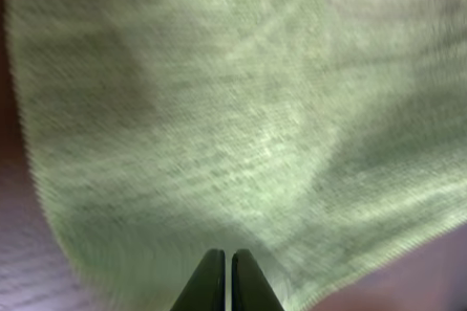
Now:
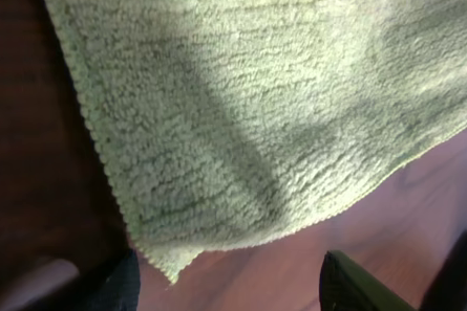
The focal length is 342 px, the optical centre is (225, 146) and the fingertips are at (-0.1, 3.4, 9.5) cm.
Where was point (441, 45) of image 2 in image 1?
[382, 179]
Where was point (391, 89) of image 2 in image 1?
[336, 215]
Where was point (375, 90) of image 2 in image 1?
[320, 215]
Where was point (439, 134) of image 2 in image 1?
[371, 259]
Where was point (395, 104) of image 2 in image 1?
[339, 229]
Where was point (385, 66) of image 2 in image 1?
[331, 194]
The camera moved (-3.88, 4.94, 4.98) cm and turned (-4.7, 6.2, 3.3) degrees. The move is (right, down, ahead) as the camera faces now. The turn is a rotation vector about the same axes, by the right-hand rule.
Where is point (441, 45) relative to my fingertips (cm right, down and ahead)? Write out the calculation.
In image 1: (382, 179)
Lens distortion: small
Corrected for the turn = (382, 179) rotated by (4.7, -6.2, -3.3) degrees = (339, 142)
Shift in x = 339 - 441 = -102 px
Pixels from centre = 339 - 225 = 114 px
Depth = (focal length × move right - pixels from centre × move ahead) / shift = (342 × (-3.88) - 114 × 4.98) / (-102) = (-1326.96 - 567.72) / (-102) = -1894.68 / (-102) = 18.6 cm
Right of the camera ≈ 11.9 cm
Down from the camera ≈ -5.6 cm
From the fingertips = (right, down, depth) - fingertips = (11.9, -5.6, 18.6) - (-0.1, 3.4, 9.5) = (12.0, -9.0, 9.1) cm
Would the fingertips close on that exact spot? no
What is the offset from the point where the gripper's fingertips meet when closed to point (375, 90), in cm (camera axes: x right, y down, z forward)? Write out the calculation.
In image 1: (320, 215)
Lens distortion: small
Corrected for the turn = (320, 215) rotated by (4.7, -6.2, -3.3) degrees = (283, 181)
Shift in x = 283 - 375 = -92 px
Pixels from centre = 283 - 225 = 58 px
Depth = (focal length × move right - pixels from centre × move ahead) / shift = (342 × (-3.88) - 58 × 4.98) / (-92) = (-1326.96 - 288.84) / (-92) = -1615.8 / (-92) = 17.6 cm
Right of the camera = (x - centre x) × depth / focal length = (375 - 225) × 17.6 / 342 = 7.7 cm
Down from the camera = (y - centre y) × depth / focal length = (90 - 146) × 17.6 / 342 = -2.9 cm
From the fingertips = (right, down, depth) - fingertips = (7.7, -2.9, 17.6) - (-0.1, 3.4, 9.5) = (7.8, -6.3, 8.1) cm
Would the fingertips close on that exact spot? no
